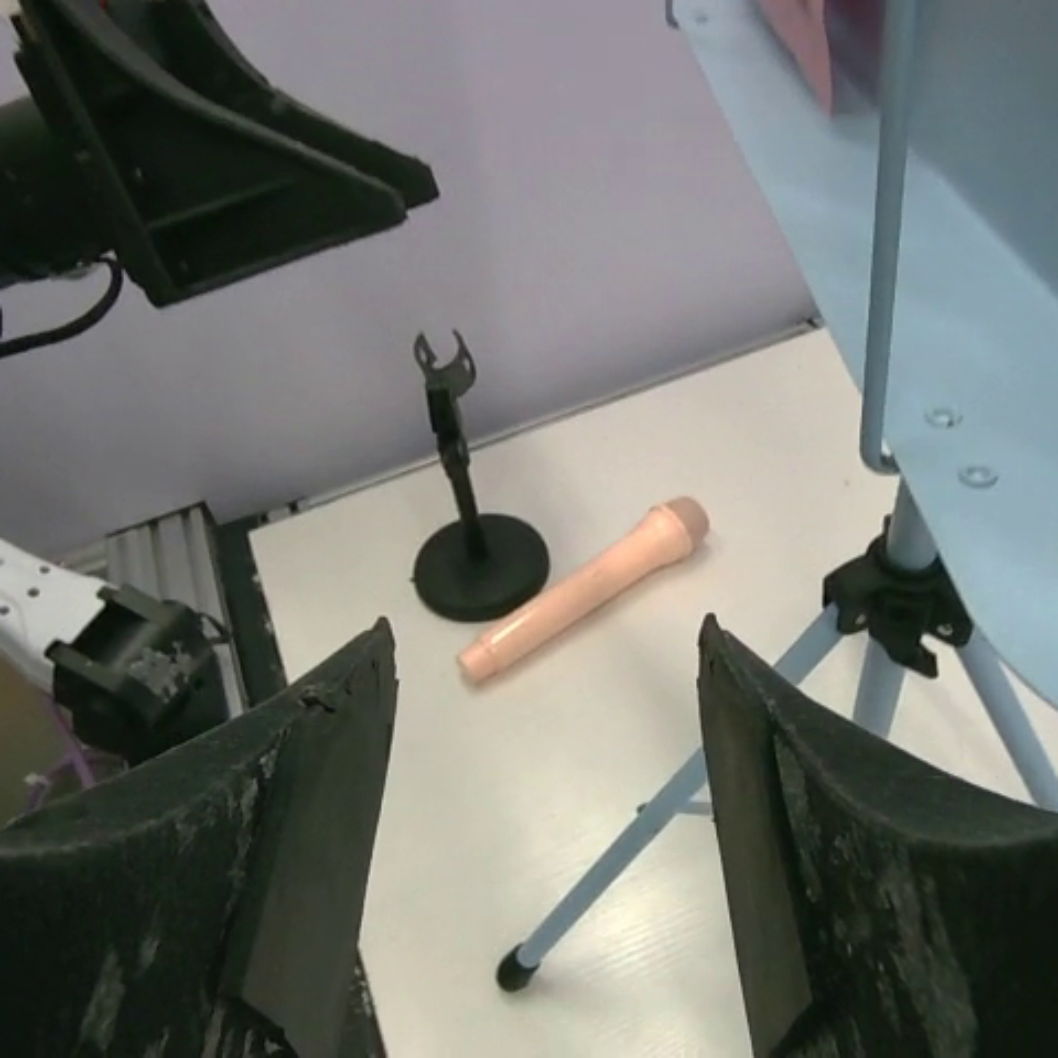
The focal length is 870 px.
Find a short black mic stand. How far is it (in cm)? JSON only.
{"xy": [483, 563], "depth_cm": 72.1}
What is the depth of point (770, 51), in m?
0.276
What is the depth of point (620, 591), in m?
0.701
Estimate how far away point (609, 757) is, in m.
0.599
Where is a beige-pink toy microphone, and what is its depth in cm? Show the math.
Pixel: (671, 530)
Endpoints: (464, 669), (704, 509)
Span in pixels = √((704 - 464)² + (669 - 509)²) = 288 px
True span ≈ 23.2 cm
Distance = focal length × true span / span in pixels = 870 × 23.2 / 288 = 70.1 cm
